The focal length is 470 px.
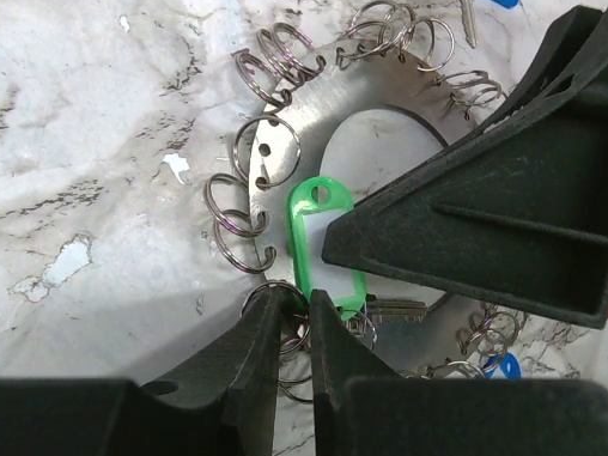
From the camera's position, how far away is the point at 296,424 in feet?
0.501

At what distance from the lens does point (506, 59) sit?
253 mm

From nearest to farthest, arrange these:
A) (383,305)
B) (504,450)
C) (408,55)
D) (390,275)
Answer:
1. (504,450)
2. (390,275)
3. (383,305)
4. (408,55)

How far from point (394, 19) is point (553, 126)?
10.2 cm

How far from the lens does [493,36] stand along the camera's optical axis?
0.248 meters

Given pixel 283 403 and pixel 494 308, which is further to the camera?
pixel 494 308

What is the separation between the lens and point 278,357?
14.1 centimetres

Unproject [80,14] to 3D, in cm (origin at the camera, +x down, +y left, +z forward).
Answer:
(-6.0, 6.3, 13.5)

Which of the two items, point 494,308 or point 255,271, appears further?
point 494,308

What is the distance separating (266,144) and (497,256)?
83mm

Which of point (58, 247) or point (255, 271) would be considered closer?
point (58, 247)

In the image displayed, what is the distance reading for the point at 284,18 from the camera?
0.174 m

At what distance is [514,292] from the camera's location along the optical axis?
0.135 m

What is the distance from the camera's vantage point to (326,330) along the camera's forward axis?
0.105m

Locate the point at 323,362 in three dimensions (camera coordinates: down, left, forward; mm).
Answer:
(25, -4, 87)

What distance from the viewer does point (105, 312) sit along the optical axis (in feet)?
0.416

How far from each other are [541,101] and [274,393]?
112mm

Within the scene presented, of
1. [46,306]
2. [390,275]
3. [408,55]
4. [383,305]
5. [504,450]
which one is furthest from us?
[408,55]

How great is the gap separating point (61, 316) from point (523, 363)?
20.4 centimetres

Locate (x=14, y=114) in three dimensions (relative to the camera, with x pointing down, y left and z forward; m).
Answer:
(-0.029, 0.074, 0.122)

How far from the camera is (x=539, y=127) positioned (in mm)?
133

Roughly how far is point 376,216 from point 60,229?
0.288ft

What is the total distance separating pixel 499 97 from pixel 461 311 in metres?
0.118
